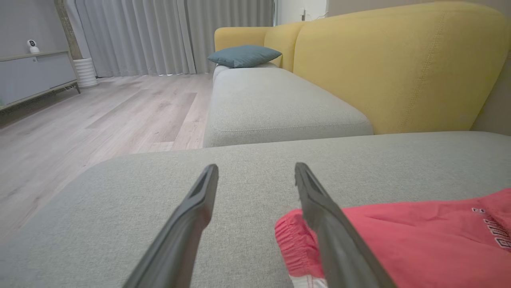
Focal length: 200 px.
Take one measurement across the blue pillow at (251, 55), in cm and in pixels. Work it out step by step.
Physical size ~ 64.2 cm
Edge pixels: (207, 57), (279, 55)
Size in pixels = sqrt((279 - 207)**2 + (57 - 55)**2) = 72 px
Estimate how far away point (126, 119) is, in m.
1.57
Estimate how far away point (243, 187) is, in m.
0.29
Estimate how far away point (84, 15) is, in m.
2.77
